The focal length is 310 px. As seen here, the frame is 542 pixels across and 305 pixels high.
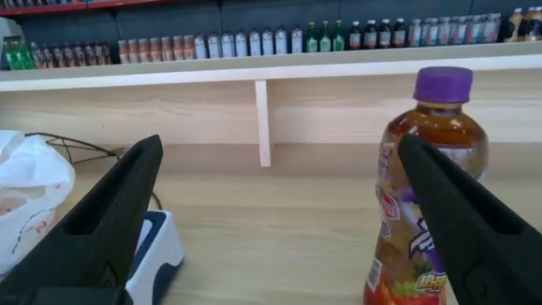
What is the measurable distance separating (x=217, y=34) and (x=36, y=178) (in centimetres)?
186.2

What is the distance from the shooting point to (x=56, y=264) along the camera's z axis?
0.066 meters

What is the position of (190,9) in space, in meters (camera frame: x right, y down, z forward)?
(-0.538, -0.952, 2.039)

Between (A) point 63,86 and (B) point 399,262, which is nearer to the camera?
(B) point 399,262

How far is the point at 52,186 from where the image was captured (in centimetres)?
39.6

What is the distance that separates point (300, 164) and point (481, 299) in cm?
48.4

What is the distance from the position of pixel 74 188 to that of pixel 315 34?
1733 mm

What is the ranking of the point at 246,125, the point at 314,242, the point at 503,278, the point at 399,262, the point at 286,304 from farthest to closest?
the point at 246,125 → the point at 314,242 → the point at 286,304 → the point at 399,262 → the point at 503,278

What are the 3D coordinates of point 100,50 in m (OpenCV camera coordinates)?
(-1.120, -0.668, 1.982)

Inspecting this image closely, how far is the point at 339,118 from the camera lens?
598mm

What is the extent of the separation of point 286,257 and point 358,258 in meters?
0.081

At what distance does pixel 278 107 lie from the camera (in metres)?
0.601

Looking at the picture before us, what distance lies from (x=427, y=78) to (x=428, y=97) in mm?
12

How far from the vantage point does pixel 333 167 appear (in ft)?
1.773

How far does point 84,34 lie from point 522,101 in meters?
2.464

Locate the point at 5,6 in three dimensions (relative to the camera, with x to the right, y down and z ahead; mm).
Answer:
(-1637, -904, 1839)

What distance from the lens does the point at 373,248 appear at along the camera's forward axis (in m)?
0.366

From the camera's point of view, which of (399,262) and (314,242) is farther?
(314,242)

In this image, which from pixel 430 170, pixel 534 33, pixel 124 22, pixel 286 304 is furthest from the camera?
pixel 124 22

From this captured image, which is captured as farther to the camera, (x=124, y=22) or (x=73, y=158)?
(x=124, y=22)

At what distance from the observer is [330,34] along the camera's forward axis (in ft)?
6.488

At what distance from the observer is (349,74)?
0.470 meters

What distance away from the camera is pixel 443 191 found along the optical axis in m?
0.094
